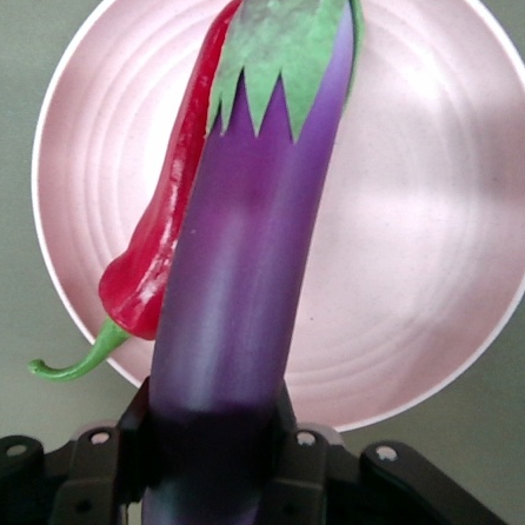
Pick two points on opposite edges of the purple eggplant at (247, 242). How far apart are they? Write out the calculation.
Actual size ≈ 3.3 cm
Opposite edges: (183, 228), (306, 255)
Size in pixels = sqrt((306 - 183)^2 + (255 - 228)^2) = 126 px
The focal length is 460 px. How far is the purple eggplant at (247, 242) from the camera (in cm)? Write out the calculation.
Depth = focal length * actual size / size in pixels = 460 * 3.3 / 126 = 12.0 cm
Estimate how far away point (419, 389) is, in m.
0.188
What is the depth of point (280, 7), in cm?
11.3
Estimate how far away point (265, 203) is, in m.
0.113
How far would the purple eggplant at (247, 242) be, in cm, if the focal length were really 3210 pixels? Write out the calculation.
Depth = focal length * actual size / size in pixels = 3210 * 3.3 / 126 = 84.1 cm
